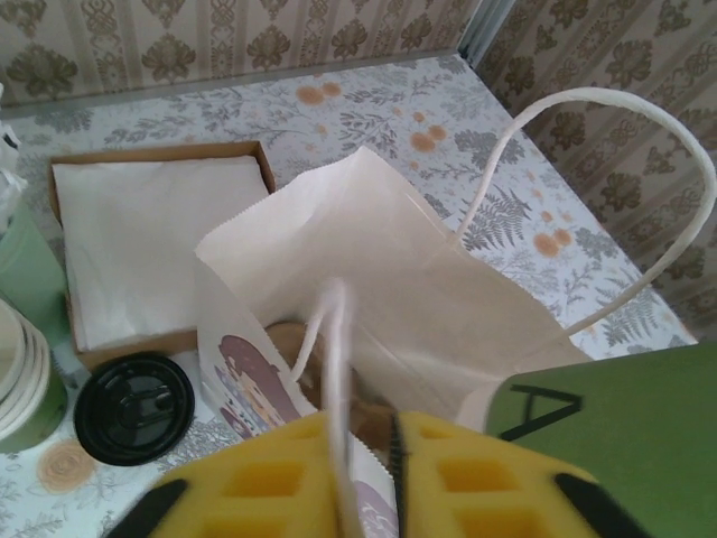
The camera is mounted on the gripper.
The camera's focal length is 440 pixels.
1. Can you tell how much farther the camera is from the point at (160, 183) than from the loose black lid at (133, 407)?
(1) 133 millimeters
(2) 84 millimeters
(3) 53 millimeters
(2)
2. Please compare the point at (277, 399) and the point at (533, 54) and say which is nearer to the camera.
(1) the point at (277, 399)
(2) the point at (533, 54)
(1)
3. Quick one: depth of the point at (39, 380)?
(1) 139 millimeters
(2) 278 millimeters
(2)
